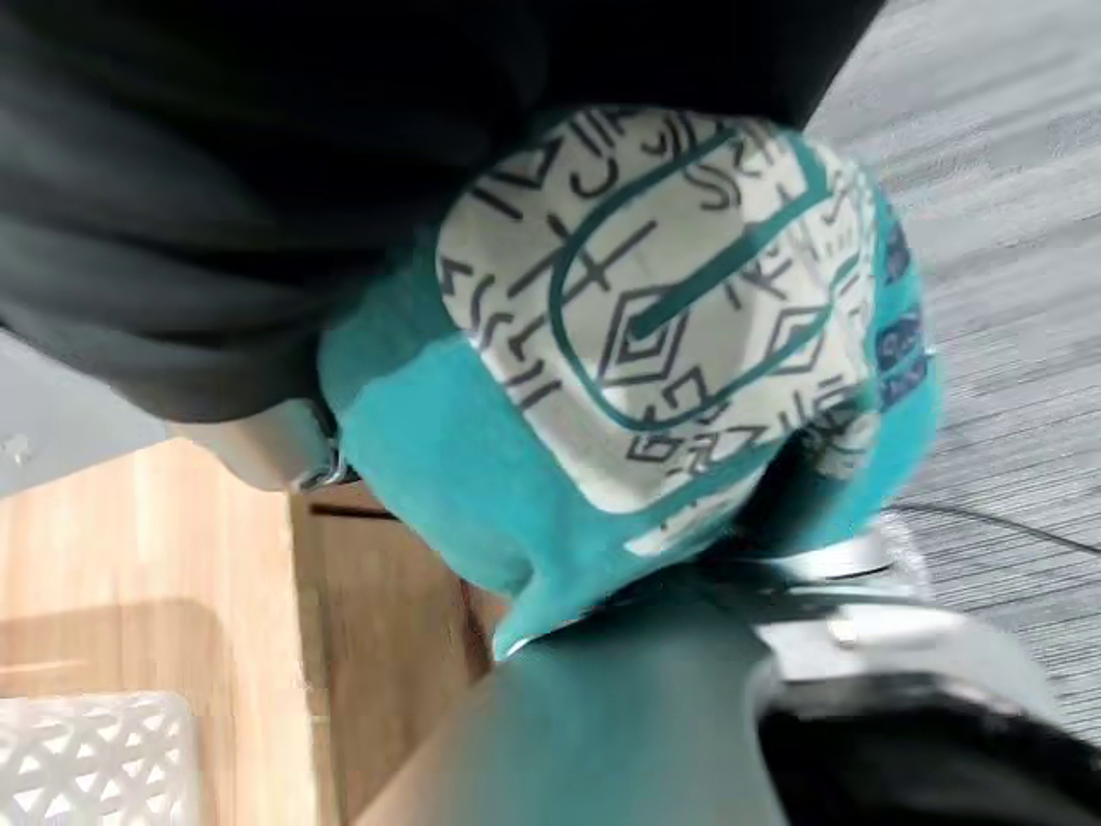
The width across the teal printed cotton garment works out to 5.9 cm.
In the real world, the longest dimension of the teal printed cotton garment is about 9.6 cm.
In camera coordinates, the black cloth at (215, 162) has a depth of 4.6 cm.
The photo places the teal printed cotton garment at a depth of 6.1 cm.
The distance of the black cloth at (215, 162) from the teal printed cotton garment at (647, 348) is about 4.7 cm.
